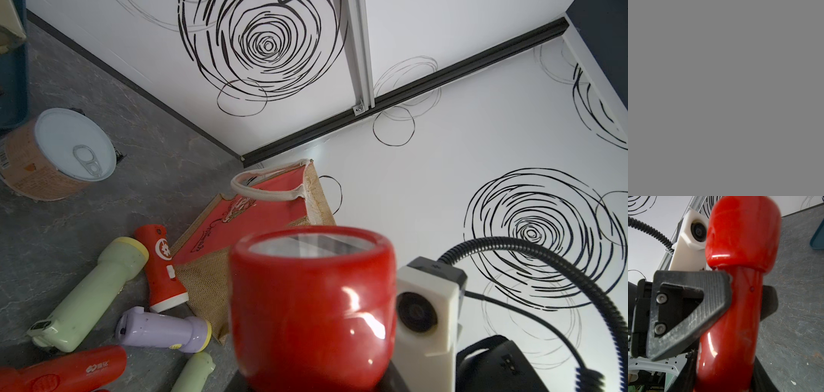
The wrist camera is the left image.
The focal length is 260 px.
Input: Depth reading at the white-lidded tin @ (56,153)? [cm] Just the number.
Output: 25.3
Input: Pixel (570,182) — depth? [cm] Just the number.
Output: 61.3
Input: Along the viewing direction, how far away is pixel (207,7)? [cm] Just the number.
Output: 42.7
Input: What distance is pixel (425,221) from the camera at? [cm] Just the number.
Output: 67.9
